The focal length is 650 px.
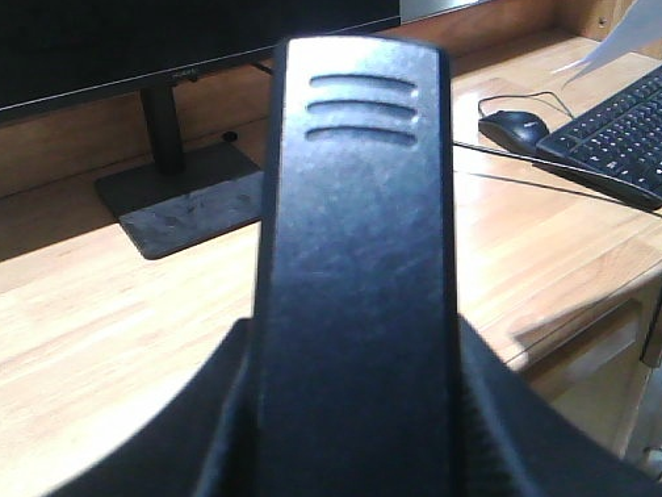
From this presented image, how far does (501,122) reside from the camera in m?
0.818

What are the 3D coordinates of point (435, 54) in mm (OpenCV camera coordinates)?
(19, -35, 115)

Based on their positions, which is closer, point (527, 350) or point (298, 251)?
point (298, 251)

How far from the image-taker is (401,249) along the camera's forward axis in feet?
0.334

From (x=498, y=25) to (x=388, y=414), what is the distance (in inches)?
44.70

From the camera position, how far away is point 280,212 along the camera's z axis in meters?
0.103

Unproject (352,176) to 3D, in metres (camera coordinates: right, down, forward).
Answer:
(0.003, -0.012, 0.105)

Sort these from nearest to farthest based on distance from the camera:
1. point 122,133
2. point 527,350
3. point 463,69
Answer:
1. point 527,350
2. point 122,133
3. point 463,69

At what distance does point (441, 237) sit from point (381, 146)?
0.018 m

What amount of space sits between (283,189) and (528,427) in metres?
0.050

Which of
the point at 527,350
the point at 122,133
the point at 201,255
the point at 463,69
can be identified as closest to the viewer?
the point at 527,350

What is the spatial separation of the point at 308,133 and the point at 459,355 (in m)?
0.044

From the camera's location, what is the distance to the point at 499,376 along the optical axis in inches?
3.90

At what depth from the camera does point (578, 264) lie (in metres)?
0.621

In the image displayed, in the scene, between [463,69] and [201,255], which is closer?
[201,255]

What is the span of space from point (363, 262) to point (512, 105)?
0.884 meters

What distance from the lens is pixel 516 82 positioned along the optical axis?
3.247ft

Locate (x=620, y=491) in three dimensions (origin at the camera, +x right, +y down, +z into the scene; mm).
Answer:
(31, 26, 71)

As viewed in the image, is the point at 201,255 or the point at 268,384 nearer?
the point at 268,384

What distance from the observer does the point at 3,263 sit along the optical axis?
0.704 metres

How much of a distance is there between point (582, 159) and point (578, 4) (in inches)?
22.01

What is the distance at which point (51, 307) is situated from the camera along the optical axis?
641 millimetres

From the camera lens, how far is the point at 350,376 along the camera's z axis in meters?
0.096
